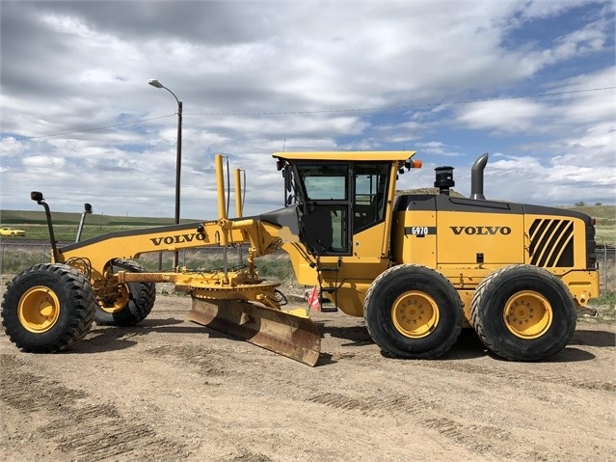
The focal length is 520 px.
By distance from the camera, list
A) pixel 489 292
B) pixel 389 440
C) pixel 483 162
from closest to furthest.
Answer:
pixel 389 440, pixel 489 292, pixel 483 162

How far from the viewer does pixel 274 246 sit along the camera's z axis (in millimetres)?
7633

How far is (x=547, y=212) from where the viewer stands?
284 inches

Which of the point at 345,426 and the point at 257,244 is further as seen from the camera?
the point at 257,244

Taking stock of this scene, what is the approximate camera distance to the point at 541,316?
21.6ft

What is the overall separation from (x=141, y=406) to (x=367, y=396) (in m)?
2.13

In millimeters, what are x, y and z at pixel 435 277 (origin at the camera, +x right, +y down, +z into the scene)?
(1606, 584, 6504)

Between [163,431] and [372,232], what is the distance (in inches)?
155

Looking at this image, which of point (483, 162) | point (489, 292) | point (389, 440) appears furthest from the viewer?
point (483, 162)

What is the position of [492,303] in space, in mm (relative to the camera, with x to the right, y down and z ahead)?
(2289, 899, 6406)

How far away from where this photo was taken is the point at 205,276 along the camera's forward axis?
755 centimetres

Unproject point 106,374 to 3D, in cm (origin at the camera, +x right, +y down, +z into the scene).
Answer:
(-222, 158, 567)

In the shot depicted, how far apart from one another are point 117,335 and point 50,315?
126 centimetres

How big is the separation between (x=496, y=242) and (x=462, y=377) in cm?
218

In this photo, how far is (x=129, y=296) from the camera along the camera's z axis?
8445 millimetres

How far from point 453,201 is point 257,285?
302 cm

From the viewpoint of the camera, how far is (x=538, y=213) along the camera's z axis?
7180 millimetres

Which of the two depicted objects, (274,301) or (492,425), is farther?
(274,301)

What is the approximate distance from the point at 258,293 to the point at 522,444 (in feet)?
13.9

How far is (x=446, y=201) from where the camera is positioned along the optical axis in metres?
7.16

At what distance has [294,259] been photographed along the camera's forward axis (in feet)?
24.1

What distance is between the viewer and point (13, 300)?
670 centimetres

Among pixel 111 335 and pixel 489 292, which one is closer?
pixel 489 292
